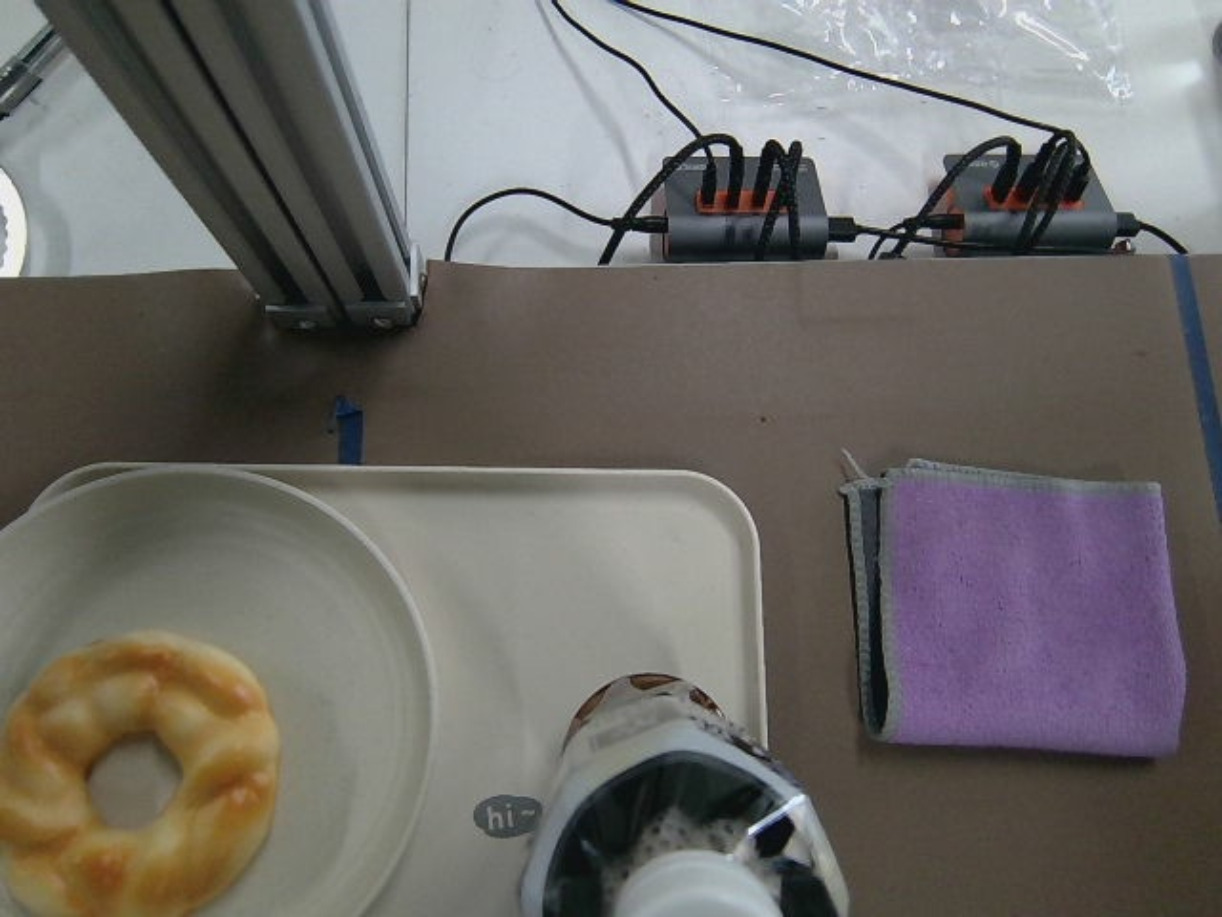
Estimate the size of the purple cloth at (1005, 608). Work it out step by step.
Actual size ≈ 12.5 cm
Opposite edges: (878, 601), (1175, 619)
Size in pixels = √((1175 − 878)² + (619 − 601)²) = 298 px
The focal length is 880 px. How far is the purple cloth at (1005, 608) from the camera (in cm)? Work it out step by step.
Depth = focal length × actual size / size in pixels = 880 × 12.5 / 298 = 36.9 cm
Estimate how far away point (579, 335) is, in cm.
41.0
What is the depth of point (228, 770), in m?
0.322
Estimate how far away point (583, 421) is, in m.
0.399
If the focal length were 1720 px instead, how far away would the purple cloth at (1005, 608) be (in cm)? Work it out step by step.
Depth = focal length × actual size / size in pixels = 1720 × 12.5 / 298 = 72.1 cm
